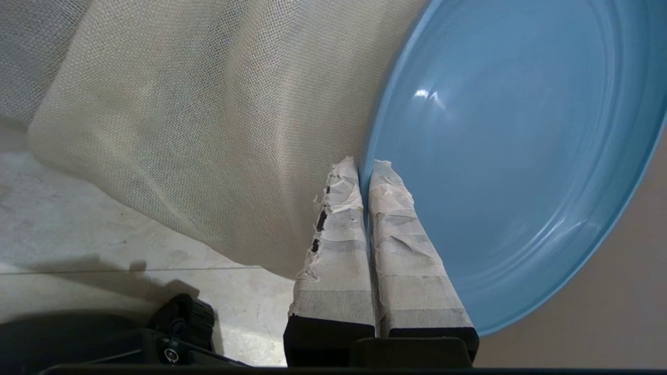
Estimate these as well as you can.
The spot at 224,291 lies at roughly 69.9 cm from the camera.
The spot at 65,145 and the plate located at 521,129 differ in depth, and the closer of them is the spot at 65,145.
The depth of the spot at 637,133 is 19.9 cm.
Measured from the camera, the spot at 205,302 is 63.8 cm away.
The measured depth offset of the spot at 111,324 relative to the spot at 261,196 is 40.6 cm.
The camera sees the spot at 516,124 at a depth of 18.4 cm.
